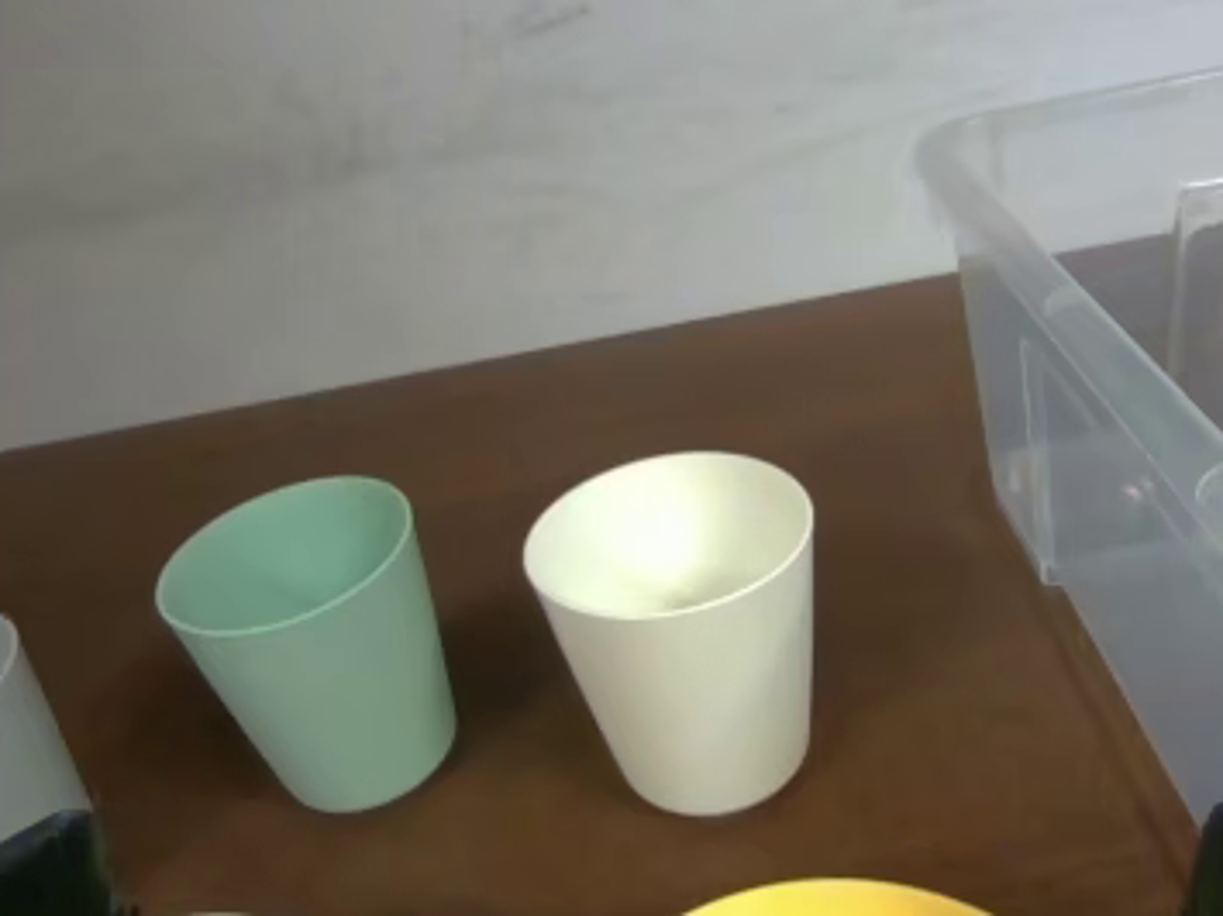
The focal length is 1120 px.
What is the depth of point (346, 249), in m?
0.603
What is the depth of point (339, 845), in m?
0.336
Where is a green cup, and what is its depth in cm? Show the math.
Location: (294, 583)
Edge pixels: (270, 493), (339, 810)
Size in the image = sqrt((339 - 270)**2 + (810 - 493)**2) = 324 px
True size ~ 10.1 cm
Distance from the camera = focal length * true size / size in the image = 1120 * 10.1 / 324 = 34.9 cm
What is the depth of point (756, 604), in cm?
27.3
